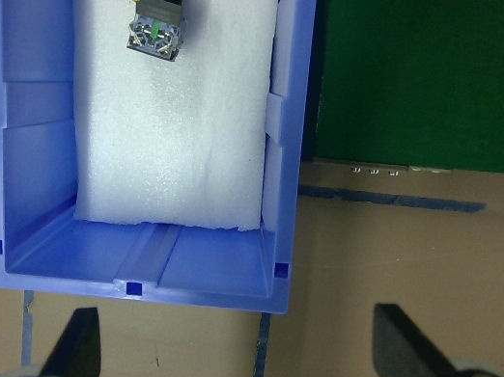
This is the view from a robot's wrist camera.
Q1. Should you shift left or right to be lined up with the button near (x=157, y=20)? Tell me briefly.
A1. Left.

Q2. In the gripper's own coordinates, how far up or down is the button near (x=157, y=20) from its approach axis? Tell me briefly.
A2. You'd move 136 mm up.

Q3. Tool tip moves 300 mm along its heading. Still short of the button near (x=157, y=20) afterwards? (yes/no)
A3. no

